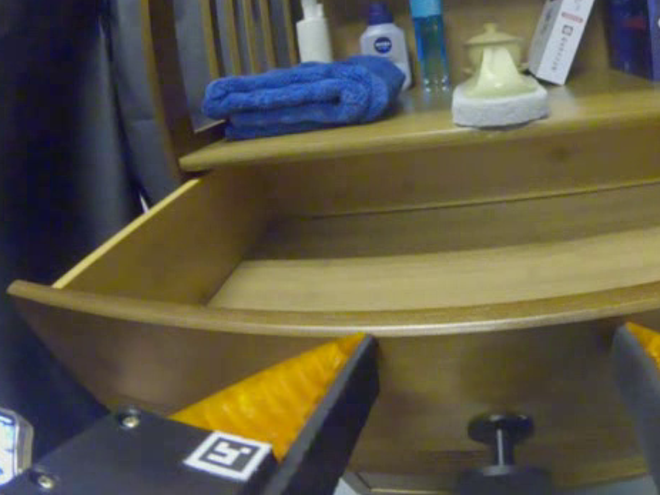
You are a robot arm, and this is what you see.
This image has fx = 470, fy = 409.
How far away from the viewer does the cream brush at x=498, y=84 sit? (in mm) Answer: 297 mm.
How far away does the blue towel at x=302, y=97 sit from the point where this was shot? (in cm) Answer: 40.1 cm.
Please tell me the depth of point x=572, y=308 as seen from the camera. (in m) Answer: 0.131 m.
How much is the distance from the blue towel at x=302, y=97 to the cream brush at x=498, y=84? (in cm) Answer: 18.0 cm.
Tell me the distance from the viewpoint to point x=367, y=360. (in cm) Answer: 14.3 cm.
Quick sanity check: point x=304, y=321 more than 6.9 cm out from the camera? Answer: Yes.
